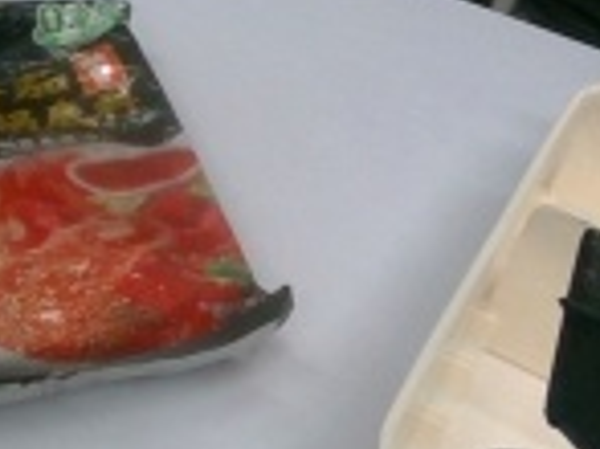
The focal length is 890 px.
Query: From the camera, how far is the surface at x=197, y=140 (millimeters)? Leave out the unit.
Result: 359
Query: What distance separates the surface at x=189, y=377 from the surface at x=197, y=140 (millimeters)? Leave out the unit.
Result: 123
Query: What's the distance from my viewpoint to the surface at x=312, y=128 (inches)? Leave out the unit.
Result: 15.1
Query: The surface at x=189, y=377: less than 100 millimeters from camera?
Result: Nope.
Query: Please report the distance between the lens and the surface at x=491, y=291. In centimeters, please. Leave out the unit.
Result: 28.4
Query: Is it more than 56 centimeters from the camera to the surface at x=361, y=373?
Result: Nope.
